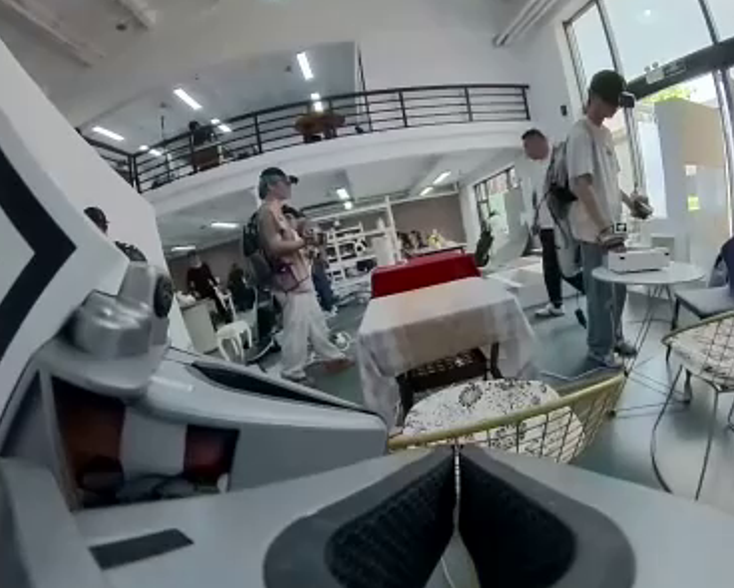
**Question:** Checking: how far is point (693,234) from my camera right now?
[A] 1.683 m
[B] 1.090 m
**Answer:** [A] 1.683 m

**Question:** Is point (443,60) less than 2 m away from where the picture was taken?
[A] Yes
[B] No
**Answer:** [B] No

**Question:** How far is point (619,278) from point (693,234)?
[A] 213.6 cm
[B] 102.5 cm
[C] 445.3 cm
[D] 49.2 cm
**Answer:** [A] 213.6 cm

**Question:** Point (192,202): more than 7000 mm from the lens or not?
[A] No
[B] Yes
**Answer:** [A] No

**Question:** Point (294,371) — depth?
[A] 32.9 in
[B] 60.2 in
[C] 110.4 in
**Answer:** [C] 110.4 in

